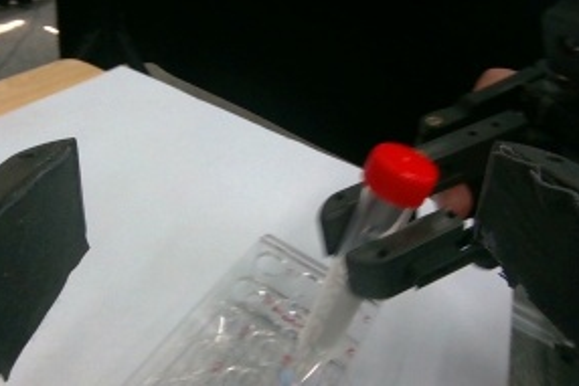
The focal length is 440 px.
To pick up the red cap, how wide is it across?
a: 2.1 centimetres
b: 4.5 centimetres
a

